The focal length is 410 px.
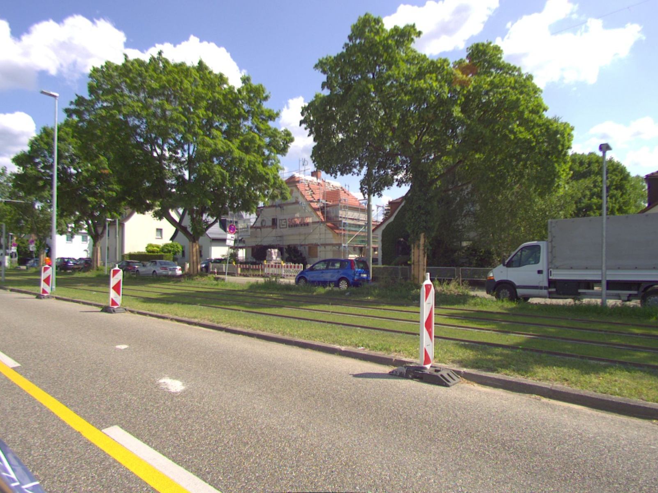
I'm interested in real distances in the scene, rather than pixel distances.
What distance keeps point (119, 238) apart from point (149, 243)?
165 inches

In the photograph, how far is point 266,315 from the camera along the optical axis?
36.0 ft

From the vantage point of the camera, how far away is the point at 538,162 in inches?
539

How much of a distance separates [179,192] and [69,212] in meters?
19.9

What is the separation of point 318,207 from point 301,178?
4.90 metres

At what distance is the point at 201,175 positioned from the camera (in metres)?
23.6

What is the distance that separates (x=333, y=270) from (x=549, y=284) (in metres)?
9.13

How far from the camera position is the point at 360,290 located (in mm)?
17467

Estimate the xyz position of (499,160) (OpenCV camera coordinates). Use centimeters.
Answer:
(599, -295, 1456)

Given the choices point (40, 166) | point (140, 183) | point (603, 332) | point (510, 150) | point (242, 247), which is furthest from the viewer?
point (242, 247)

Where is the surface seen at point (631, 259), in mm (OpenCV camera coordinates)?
(8744, 368, 11997)

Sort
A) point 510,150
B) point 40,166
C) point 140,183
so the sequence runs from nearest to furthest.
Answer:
1. point 510,150
2. point 140,183
3. point 40,166

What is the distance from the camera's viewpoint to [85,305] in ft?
43.6

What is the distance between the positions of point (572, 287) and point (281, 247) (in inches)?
1178

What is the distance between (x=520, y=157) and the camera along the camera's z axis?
13.8 m

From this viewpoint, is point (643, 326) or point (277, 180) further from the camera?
point (277, 180)

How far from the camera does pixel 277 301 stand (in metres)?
14.9

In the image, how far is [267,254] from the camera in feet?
121

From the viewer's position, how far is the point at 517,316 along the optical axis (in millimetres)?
10892

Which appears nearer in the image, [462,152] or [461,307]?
[461,307]

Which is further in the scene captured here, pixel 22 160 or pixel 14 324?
pixel 22 160

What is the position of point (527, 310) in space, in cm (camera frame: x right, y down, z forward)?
(572, 179, 1197)

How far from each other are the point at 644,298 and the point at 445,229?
40.8ft
